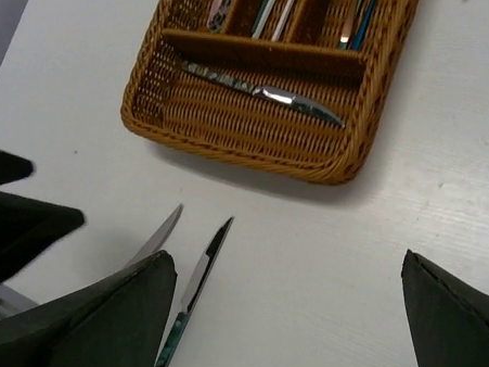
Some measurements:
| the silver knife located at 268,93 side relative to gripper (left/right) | left |
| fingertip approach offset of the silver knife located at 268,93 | 33 centimetres |
